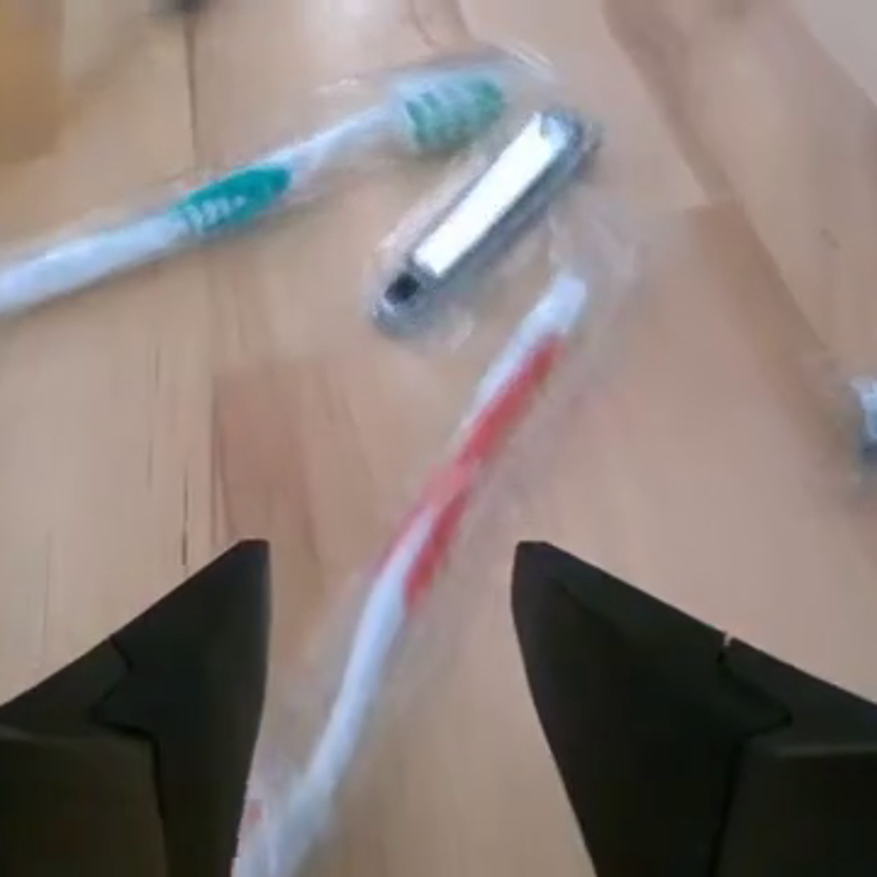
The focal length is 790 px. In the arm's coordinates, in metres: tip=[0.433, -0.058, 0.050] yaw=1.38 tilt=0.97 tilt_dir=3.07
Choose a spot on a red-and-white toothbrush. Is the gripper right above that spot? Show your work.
Red-and-white toothbrush: at (442, 498)
Going straight down, the gripper lands at: (427, 698)
Offset right in the picture ≈ 0.006 m
Offset up in the picture ≈ 0.042 m
Picture right, in the arm's axes = (cos(yaw), sin(yaw)) = (cos(1.38), sin(1.38)) = (0.190, 0.982)
Picture up, in the arm's axes = (-sin(yaw), cos(yaw)) = (-0.982, 0.190)
Move = offset right · picture right + offset up · picture up = 0.006 · (0.190, 0.982) + 0.042 · (-0.982, 0.190) = (-0.040, 0.014) m
Target = tip + move = (0.433, -0.058) + (-0.040, 0.014) = (0.393, -0.044) m
Distance to move = √((-0.040)² + 0.014²) = 0.042 m
Lined up (within 0.02 m)? 0.042 ≥ 0.02, so no
